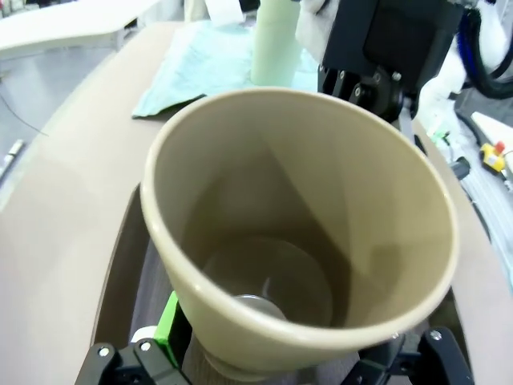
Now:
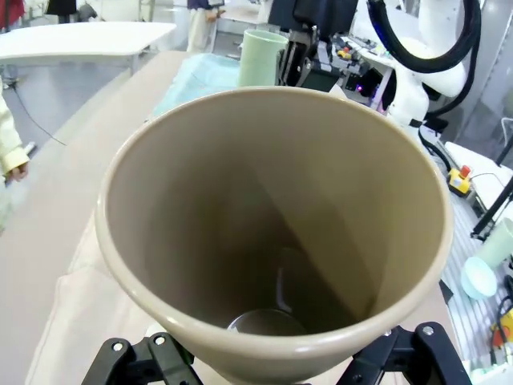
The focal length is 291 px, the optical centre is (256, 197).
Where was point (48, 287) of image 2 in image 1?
out of view
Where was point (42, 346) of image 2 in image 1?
out of view
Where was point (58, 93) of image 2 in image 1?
[45, 84]
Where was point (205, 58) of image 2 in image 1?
[204, 27]
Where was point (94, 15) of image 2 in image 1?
out of view
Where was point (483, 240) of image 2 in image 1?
out of view
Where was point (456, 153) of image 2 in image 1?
[485, 126]
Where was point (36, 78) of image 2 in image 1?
[21, 71]
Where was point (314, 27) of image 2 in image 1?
out of view
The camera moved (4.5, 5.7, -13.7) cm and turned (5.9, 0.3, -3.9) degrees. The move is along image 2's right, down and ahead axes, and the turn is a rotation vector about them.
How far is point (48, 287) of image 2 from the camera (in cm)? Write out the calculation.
In image 1: out of view, so can't triangulate
Estimated depth ≈ 23.8 cm
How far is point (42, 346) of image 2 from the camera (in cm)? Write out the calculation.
In image 1: out of view, so can't triangulate
Estimated depth ≈ 19.3 cm
